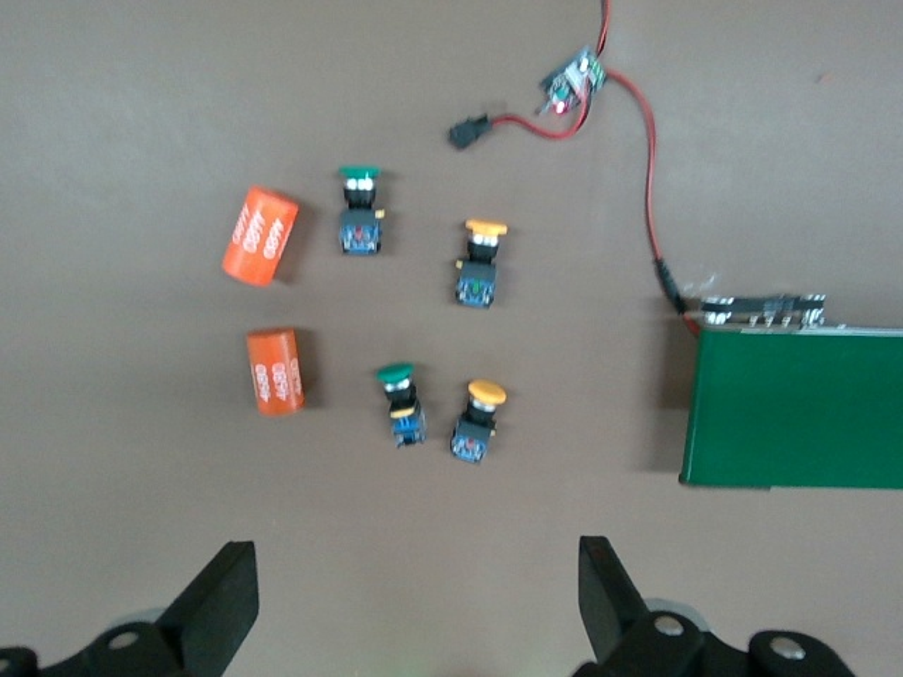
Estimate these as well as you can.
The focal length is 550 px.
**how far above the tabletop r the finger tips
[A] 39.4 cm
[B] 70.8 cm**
[A] 39.4 cm

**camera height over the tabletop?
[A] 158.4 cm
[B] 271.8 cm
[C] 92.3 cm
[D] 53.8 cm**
[D] 53.8 cm

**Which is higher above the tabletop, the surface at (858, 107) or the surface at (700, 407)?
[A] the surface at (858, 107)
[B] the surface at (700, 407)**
[B] the surface at (700, 407)

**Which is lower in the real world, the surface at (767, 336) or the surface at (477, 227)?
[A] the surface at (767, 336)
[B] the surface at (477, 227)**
[B] the surface at (477, 227)

